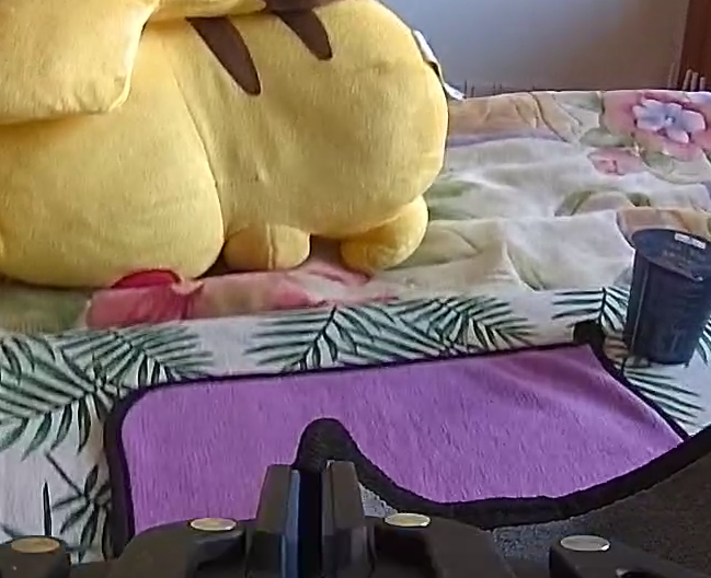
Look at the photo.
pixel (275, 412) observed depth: 39.8 centimeters
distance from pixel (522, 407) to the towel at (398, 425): 6.8 centimeters
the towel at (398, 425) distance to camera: 39.6 centimeters
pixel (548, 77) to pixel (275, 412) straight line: 152.3 centimeters
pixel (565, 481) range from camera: 36.4 centimeters
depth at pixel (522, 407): 41.5 centimeters
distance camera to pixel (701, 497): 21.7 centimeters
